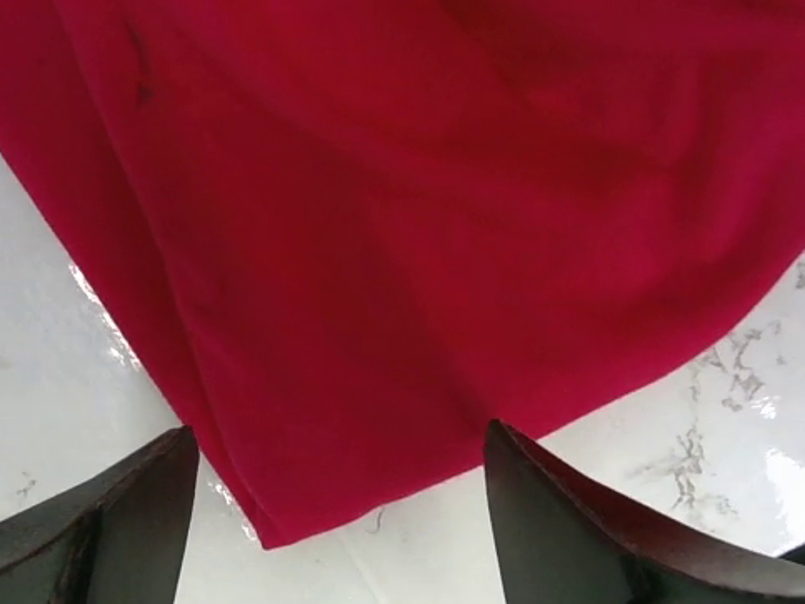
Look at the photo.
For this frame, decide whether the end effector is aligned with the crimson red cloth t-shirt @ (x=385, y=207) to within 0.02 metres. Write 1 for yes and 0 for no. 0
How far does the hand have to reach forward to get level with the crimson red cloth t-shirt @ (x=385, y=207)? The crimson red cloth t-shirt @ (x=385, y=207) is 1.7 inches ahead.
